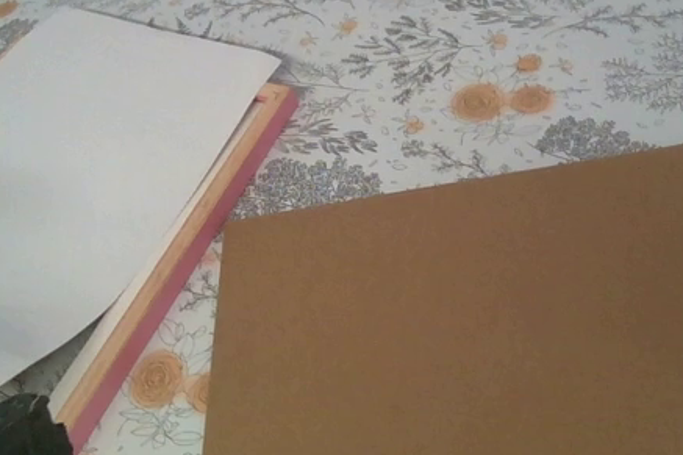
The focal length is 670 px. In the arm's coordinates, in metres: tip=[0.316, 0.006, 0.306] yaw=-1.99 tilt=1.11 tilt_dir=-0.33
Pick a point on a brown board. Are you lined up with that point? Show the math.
Brown board: pixel (477, 329)
Where the gripper would land, going straight down: below the picture
Gap right in the picture ≈ 0.004 m
Gap up in the picture ≈ 0.155 m
Picture right, in the arm's axes = (cos(yaw), sin(yaw)) = (cos(-1.99), sin(-1.99)) = (-0.407, -0.913)
Picture up, in the arm's axes = (-sin(yaw), cos(yaw)) = (0.913, -0.407)
Move = gap right × picture right + gap up × picture up = 0.004 × (-0.407, -0.913) + 0.155 × (0.913, -0.407) = (0.140, -0.067) m
New position = tip + move = (0.316, 0.006) + (0.140, -0.067) = (0.456, -0.061) m
Length of the move = √(0.140² + (-0.067)²) = 0.155 m
Lined up (within 0.02 m)? 0.155 ≥ 0.02, so no
